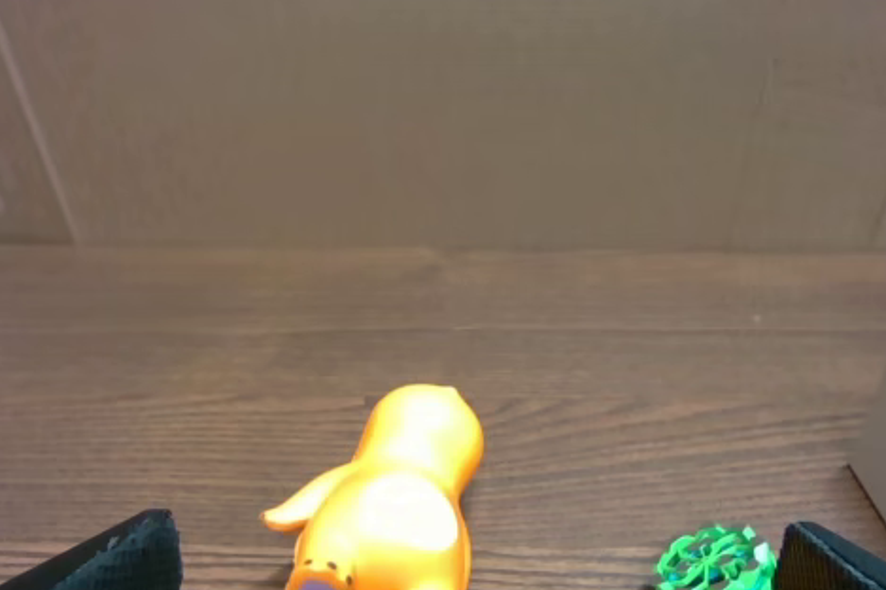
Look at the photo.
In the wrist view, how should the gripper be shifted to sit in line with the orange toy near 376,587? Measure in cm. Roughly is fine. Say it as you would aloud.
Four centimetres left and eleven centimetres down.

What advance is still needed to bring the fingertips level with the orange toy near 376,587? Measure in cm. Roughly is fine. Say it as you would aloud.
Eight centimetres.

